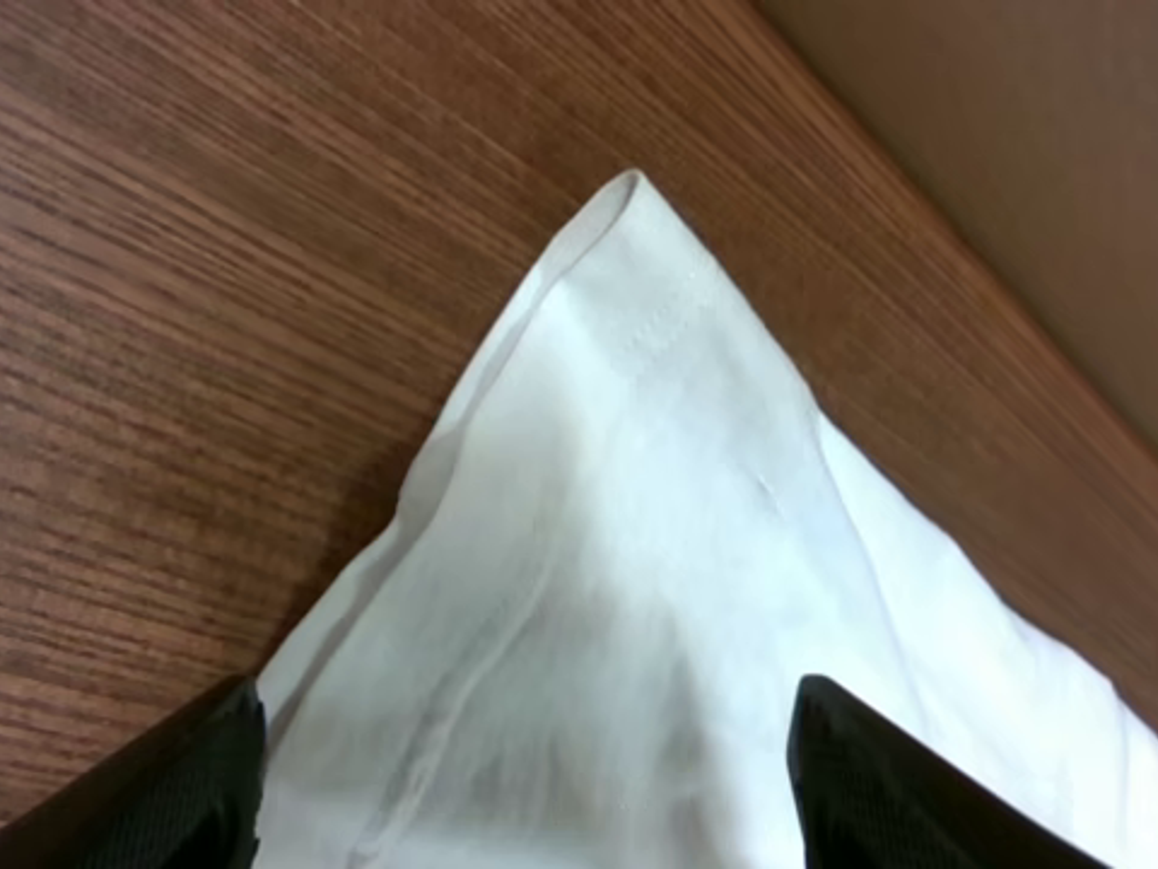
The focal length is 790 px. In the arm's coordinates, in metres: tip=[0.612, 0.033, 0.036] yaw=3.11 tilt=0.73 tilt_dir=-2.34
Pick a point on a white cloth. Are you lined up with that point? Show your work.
White cloth: at (647, 553)
Where the gripper would land, going straight down: (398, 648)
Error right in the picture ≈ 0.053 m
Error up in the picture ≈ 0.014 m
Picture right, in the arm's axes = (cos(yaw), sin(yaw)) = (cos(3.11), sin(3.11)) = (-1.000, 0.032)
Picture up, in the arm's axes = (-sin(yaw), cos(yaw)) = (-0.032, -1.000)
Move = error right × picture right + error up × picture up = 0.053 × (-1.000, 0.032) + 0.014 × (-0.032, -1.000) = (-0.053, -0.012) m
Target = tip + move = (0.612, 0.033) + (-0.053, -0.012) = (0.559, 0.021) m
Length of the move = √((-0.053)² + (-0.012)²) = 0.054 m
Lined up (within 0.02 m)? 0.054 ≥ 0.02, so no
